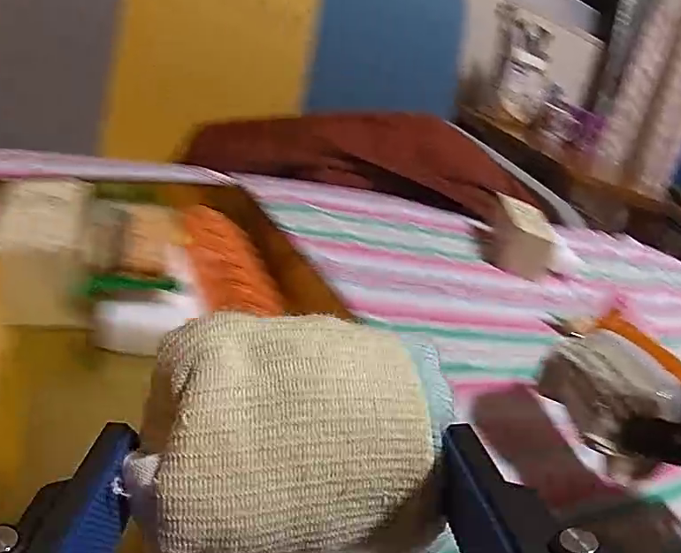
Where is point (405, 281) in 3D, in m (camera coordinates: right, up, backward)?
(0.053, -0.004, -0.446)

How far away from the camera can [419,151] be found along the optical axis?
2.200ft

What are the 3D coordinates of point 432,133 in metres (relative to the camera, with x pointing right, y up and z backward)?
(0.123, 0.187, -0.693)

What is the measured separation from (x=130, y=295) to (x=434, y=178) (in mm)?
456

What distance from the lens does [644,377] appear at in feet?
0.876

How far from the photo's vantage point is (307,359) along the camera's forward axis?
0.117 meters

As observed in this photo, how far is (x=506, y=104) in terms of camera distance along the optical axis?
1410 millimetres

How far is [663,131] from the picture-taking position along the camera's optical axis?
1.598 metres

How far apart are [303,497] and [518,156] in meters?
1.311

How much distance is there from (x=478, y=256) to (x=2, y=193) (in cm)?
44.1

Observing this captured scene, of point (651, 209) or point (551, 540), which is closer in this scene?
point (551, 540)

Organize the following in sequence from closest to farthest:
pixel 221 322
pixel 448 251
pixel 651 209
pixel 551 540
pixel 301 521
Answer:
pixel 551 540
pixel 301 521
pixel 221 322
pixel 448 251
pixel 651 209

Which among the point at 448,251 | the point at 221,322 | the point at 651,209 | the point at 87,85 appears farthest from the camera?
the point at 651,209

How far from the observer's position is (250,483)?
100 mm

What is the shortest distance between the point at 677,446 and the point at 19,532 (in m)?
0.281

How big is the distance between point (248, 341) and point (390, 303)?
0.293 meters

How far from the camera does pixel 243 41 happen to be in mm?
961

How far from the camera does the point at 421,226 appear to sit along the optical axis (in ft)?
1.891

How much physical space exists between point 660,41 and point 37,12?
5.955 feet

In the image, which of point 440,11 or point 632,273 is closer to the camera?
point 632,273

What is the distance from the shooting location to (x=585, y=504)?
0.271m

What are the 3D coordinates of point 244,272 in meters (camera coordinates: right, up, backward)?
(-0.054, 0.002, -0.306)

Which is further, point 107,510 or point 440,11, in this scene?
point 440,11
